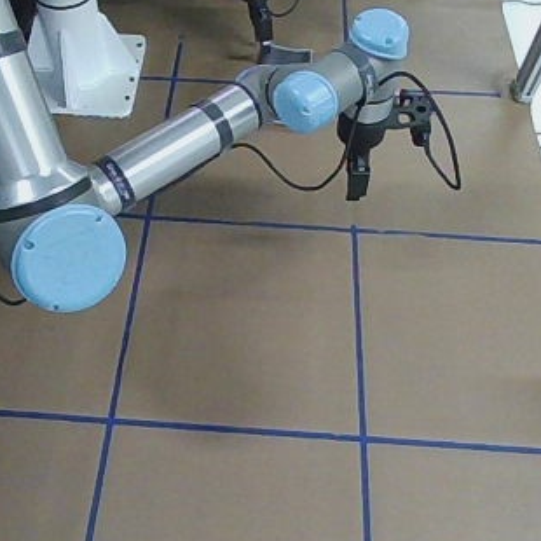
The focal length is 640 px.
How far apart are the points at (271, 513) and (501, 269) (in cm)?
60.9
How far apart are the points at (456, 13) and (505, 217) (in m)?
0.644
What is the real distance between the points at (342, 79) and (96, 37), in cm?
73.0
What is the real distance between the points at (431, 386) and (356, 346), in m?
0.136
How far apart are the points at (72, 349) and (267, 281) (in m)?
0.362
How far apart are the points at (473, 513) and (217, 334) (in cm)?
47.9
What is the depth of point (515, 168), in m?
1.327
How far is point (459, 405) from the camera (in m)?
1.039
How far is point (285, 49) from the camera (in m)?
1.514
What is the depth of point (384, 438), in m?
1.006
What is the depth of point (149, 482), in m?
0.969
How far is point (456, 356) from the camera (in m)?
1.086
